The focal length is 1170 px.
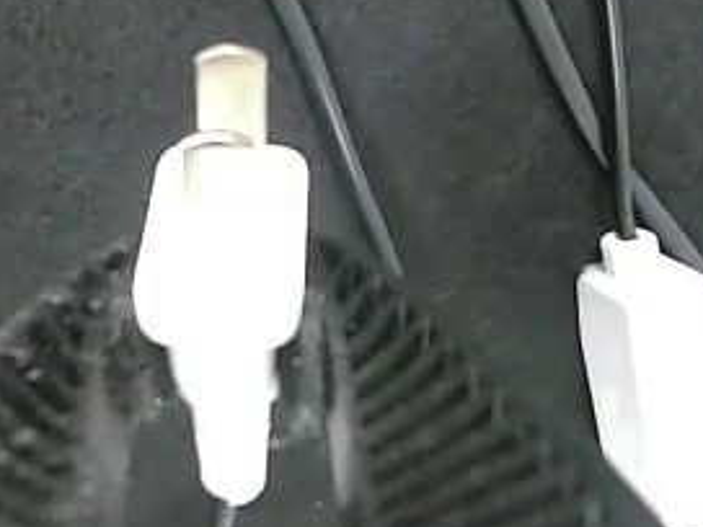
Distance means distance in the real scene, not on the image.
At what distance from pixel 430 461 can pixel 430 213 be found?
0.126 meters

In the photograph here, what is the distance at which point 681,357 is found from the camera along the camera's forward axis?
21.9 cm

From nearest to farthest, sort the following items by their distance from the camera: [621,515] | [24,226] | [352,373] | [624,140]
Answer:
[621,515], [352,373], [24,226], [624,140]

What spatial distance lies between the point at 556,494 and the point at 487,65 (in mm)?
133

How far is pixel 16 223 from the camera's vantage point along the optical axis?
202 millimetres

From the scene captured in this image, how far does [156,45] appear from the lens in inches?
7.79

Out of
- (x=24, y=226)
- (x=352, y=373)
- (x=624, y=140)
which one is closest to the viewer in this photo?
(x=352, y=373)

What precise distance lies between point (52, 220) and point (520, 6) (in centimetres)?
9.3

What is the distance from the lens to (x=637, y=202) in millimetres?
232

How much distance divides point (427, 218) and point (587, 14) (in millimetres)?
49

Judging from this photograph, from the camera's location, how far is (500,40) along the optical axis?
215mm

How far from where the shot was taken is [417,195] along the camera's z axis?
22.1 cm

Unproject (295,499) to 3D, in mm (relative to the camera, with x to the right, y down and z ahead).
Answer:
(-11, 46, 236)

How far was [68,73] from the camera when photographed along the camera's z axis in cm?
19.5

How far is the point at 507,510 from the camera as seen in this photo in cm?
9.4

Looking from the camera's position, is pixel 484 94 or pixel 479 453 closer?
pixel 479 453

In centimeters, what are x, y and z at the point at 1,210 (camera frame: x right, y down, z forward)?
(-6.0, -0.9, 20.0)

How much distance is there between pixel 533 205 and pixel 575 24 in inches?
1.41

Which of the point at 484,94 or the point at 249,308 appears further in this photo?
the point at 484,94

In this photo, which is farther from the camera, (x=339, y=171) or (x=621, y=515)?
(x=339, y=171)

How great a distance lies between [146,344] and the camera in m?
0.122

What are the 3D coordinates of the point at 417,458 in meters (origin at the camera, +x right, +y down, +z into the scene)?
(0.005, 0.016, 0.101)

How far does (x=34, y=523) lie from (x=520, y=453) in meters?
0.039
